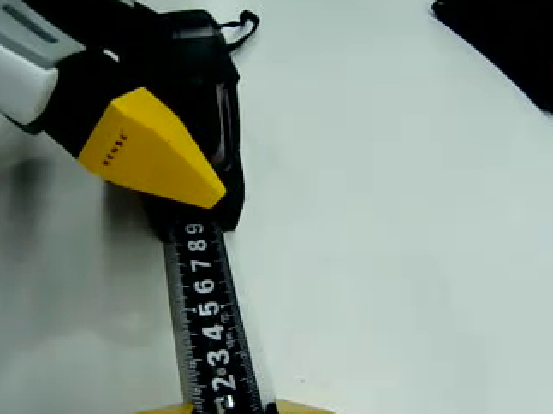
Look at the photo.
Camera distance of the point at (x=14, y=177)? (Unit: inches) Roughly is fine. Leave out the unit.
7
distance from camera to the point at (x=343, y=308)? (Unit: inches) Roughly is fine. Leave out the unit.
6
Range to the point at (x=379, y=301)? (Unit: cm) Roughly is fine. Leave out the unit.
15
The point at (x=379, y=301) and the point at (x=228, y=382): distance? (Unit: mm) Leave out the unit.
76
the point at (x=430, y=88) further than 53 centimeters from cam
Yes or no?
no
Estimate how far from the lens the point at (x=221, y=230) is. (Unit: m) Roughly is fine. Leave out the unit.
0.16
